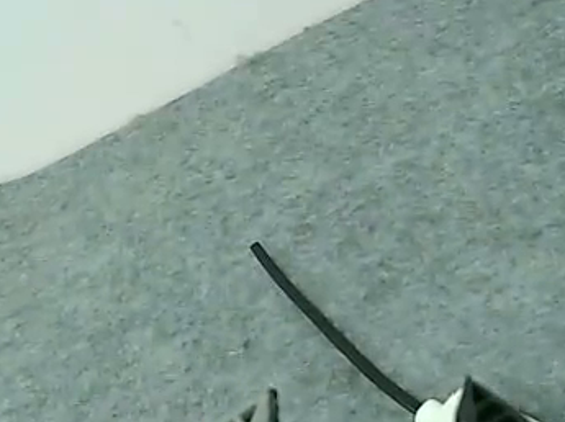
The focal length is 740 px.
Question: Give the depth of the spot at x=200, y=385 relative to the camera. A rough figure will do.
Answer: 32 cm

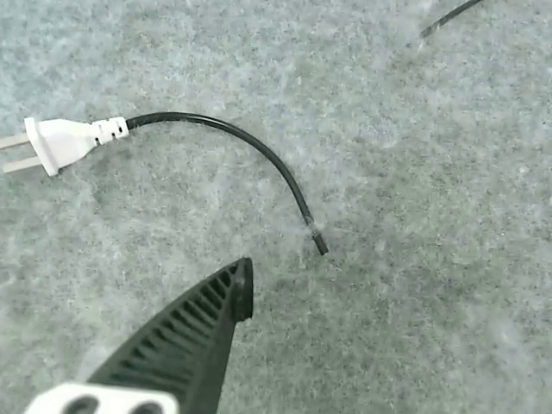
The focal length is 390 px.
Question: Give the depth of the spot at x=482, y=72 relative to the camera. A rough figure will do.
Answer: 22 cm

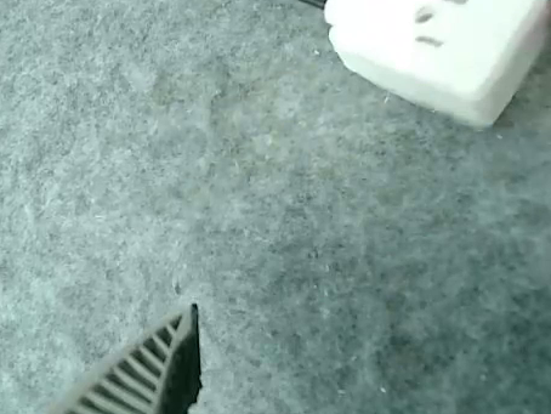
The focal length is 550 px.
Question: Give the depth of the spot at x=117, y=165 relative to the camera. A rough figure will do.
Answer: 19 cm

